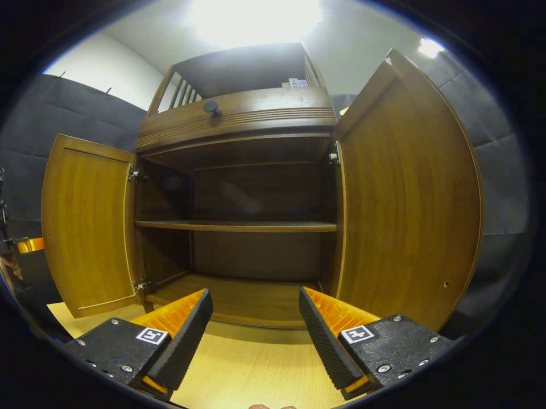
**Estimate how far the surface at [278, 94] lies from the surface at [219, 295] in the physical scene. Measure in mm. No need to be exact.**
705

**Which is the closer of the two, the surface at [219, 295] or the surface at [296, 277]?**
surface at [219, 295]

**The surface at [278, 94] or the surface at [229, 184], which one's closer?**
surface at [278, 94]

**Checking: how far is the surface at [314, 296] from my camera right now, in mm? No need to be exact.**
128

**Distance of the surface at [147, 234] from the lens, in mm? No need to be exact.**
471

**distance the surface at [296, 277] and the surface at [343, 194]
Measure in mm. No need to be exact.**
511

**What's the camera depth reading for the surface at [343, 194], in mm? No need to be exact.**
329

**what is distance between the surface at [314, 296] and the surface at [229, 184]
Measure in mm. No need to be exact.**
656

